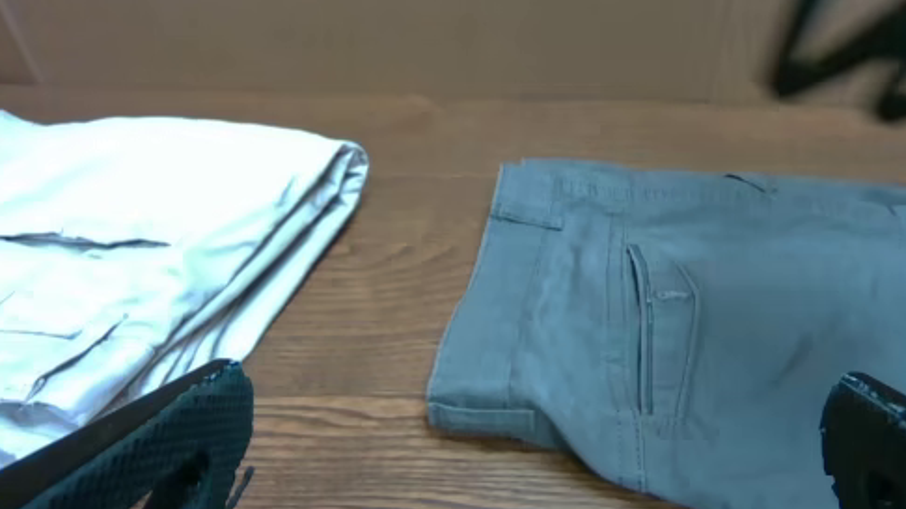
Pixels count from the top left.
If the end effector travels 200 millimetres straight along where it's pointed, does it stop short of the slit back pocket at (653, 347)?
no

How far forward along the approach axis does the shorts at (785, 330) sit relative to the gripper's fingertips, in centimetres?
18.2 centimetres

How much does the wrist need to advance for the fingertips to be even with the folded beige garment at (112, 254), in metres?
0.191 metres

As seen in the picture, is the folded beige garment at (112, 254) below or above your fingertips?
above

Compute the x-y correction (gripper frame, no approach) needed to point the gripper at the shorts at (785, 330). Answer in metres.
0.129 metres to the right / 0.140 metres down

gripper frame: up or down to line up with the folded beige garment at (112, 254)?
down

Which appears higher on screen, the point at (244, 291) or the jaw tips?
the point at (244, 291)

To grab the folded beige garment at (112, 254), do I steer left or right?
left

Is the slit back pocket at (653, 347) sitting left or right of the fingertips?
right

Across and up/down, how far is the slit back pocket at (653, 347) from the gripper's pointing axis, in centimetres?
5.4 centimetres to the right / 13.2 centimetres down

